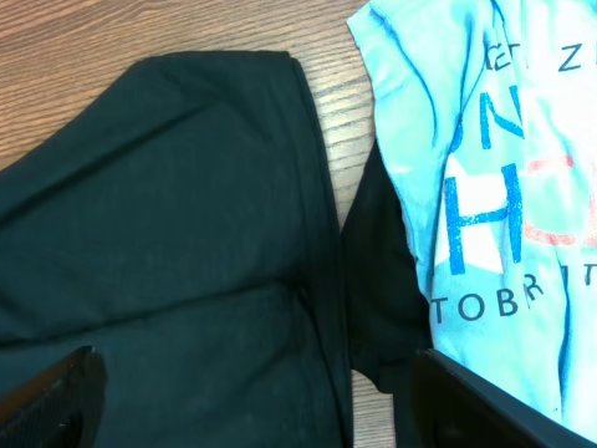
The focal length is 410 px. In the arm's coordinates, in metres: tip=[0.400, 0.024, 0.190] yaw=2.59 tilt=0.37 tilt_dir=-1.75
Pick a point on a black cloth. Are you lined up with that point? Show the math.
Black cloth: at (388, 305)
Going straight down, the gripper lands at: (295, 251)
Gap right in the image ≈ 0.060 m
Gap up in the image ≈ -0.033 m
Image right, in the arm's axes = (cos(yaw), sin(yaw)) = (cos(2.59), sin(2.59)) = (-0.852, 0.524)
Image up, in the arm's axes = (-sin(yaw), cos(yaw)) = (-0.524, -0.852)
Move = gap right × image right + gap up × image up = 0.060 × (-0.852, 0.524) + (-0.033) × (-0.524, -0.852) = (-0.034, 0.060) m
Goal = tip + move = (0.400, 0.024) + (-0.034, 0.060) = (0.366, 0.084) m
Length of the move = √((-0.034)² + 0.060²) = 0.069 m
Lined up (within 0.02 m)? 0.069 ≥ 0.02, so no
